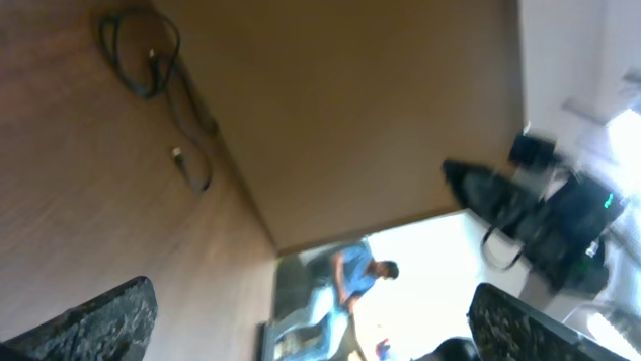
<question>What's the range from the camera to the surface at [388, 286]?
Options: 307.8 cm | 493.6 cm</question>
<answer>307.8 cm</answer>
<question>how far away is the surface at [143, 85] from the camera in this shot
Options: 59.4 cm | 160.4 cm | 97.6 cm</question>
<answer>59.4 cm</answer>
<question>How far does the camera sit from the surface at [180, 27]?
Options: 148.0 cm | 79.1 cm | 277.2 cm</question>
<answer>79.1 cm</answer>
